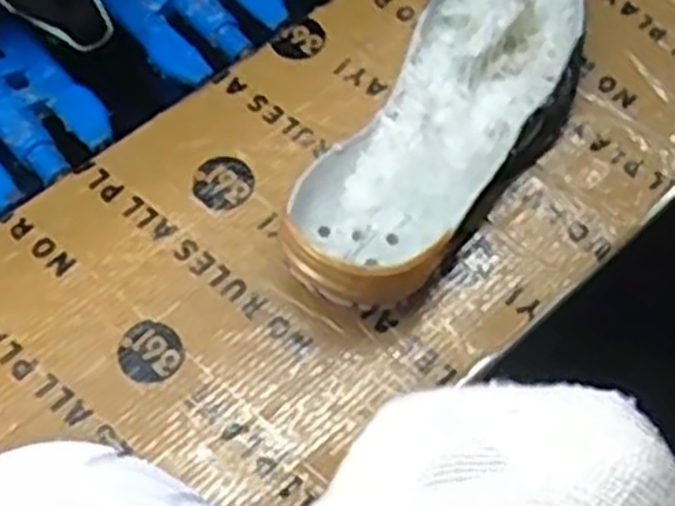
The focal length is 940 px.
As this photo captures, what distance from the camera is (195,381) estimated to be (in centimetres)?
48.4

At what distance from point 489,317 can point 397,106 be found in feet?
0.41

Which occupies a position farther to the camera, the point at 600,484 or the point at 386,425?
the point at 386,425

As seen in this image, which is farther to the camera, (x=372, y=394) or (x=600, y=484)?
(x=372, y=394)

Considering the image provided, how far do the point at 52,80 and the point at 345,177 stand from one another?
228 mm

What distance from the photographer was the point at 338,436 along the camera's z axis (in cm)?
47.1

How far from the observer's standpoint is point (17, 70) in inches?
24.13

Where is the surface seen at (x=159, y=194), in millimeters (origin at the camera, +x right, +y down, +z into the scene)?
(-98, -33, 529)

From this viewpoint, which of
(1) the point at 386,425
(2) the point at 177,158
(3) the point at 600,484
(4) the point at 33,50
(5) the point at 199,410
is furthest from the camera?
(4) the point at 33,50

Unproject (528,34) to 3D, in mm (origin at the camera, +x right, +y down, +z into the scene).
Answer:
(110, -126, 532)

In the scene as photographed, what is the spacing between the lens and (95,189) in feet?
1.74

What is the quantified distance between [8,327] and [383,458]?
311 millimetres

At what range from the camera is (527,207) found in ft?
1.72

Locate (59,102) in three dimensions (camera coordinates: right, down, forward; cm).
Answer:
(-17.4, -9.5, 60.5)

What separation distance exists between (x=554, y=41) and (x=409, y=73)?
0.09m

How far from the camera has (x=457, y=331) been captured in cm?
49.3

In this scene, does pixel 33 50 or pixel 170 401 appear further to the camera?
pixel 33 50

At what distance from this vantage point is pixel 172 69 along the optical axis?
0.62m

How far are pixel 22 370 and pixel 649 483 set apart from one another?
0.36 metres

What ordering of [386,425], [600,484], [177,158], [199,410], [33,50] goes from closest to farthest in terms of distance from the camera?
[600,484] < [386,425] < [199,410] < [177,158] < [33,50]

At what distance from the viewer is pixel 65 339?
0.49 meters

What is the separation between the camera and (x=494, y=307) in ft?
1.63

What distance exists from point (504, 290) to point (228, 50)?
0.822 feet
